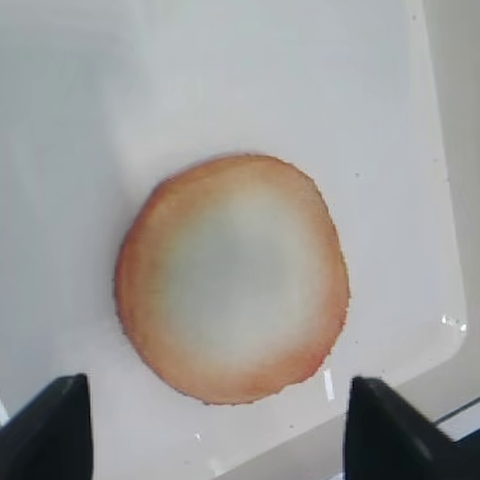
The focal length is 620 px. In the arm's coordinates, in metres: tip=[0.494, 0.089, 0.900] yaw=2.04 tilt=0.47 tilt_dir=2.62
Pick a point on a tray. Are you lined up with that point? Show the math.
Tray: pixel (4, 119)
Spot straight below the gripper: (92, 299)
Offset right in the image ≈ -0.028 m
Offset up in the image ≈ 0.062 m
Image right, in the arm's axes = (cos(yaw), sin(yaw)) = (cos(2.04), sin(2.04)) = (-0.452, 0.892)
Image up, in the arm's axes = (-sin(yaw), cos(yaw)) = (-0.892, -0.452)
Move = offset right × image right + offset up × image up = -0.028 × (-0.452, 0.892) + 0.062 × (-0.892, -0.452) = (-0.043, -0.053) m
Target = tip + move = (0.494, 0.089) + (-0.043, -0.053) = (0.451, 0.036) m
Distance to move = √((-0.043)² + (-0.053)²) = 0.068 m
Lined up (within 0.02 m)? 0.068 ≥ 0.02, so no
